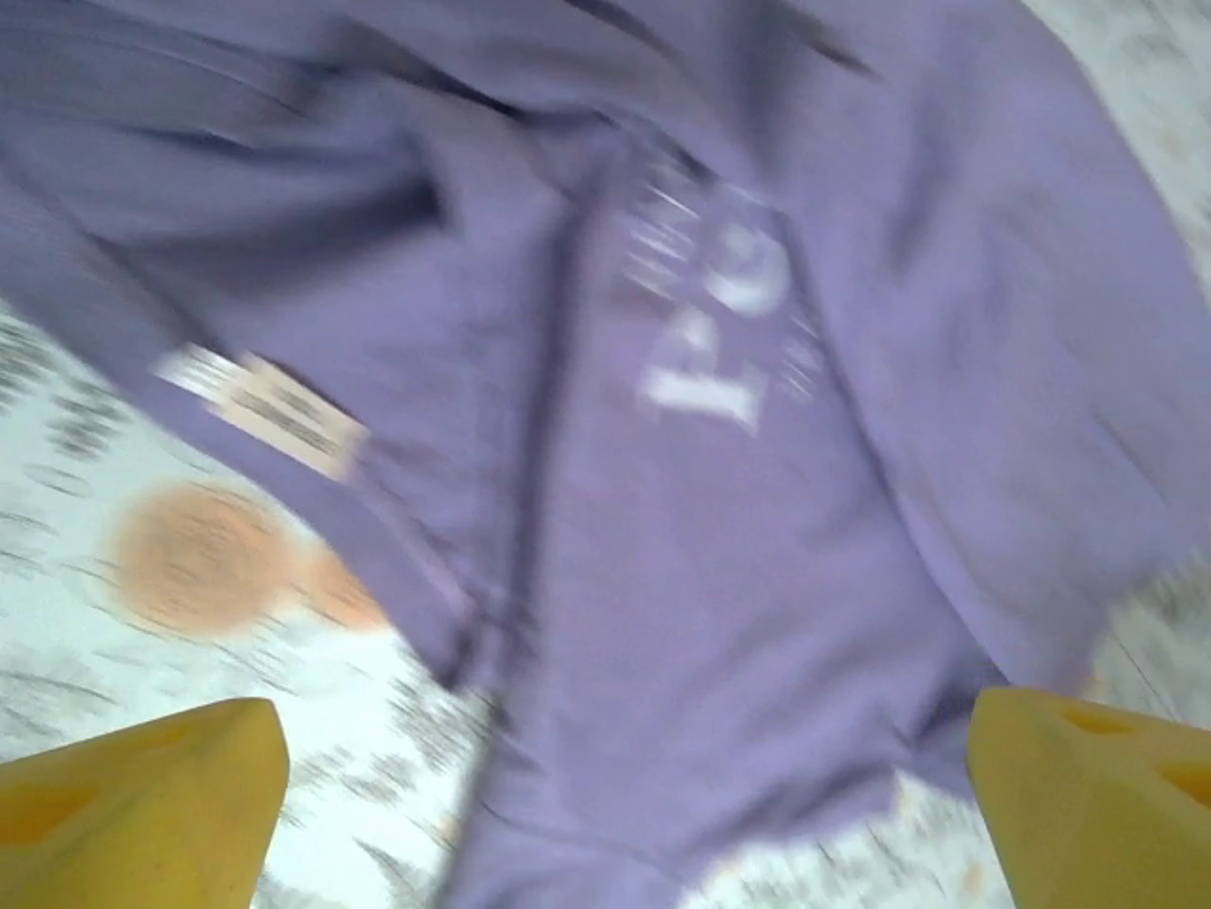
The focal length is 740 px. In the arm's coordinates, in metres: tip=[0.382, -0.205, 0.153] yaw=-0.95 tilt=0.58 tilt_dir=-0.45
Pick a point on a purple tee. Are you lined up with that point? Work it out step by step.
Purple tee: pixel (757, 569)
Where the gripper would land: (391, 507)
Error right in the picture ≈ 0.130 m
Error up in the picture ≈ -0.042 m
Picture right, in the arm's axes = (cos(yaw), sin(yaw)) = (cos(-0.95), sin(-0.95)) = (0.582, -0.813)
Picture up, in the arm's axes = (-sin(yaw), cos(yaw)) = (0.813, 0.582)
Move = error right * picture right + error up * picture up = 0.130 * (0.582, -0.813) + (-0.042) * (0.813, 0.582) = (0.042, -0.130) m
New position = tip + move = (0.382, -0.205) + (0.042, -0.130) = (0.424, -0.335) m
Length of the move = sqrt(0.042^2 + (-0.130)^2) = 0.137 m
Lined up (within 0.02 m)? 0.137 >= 0.02, so no
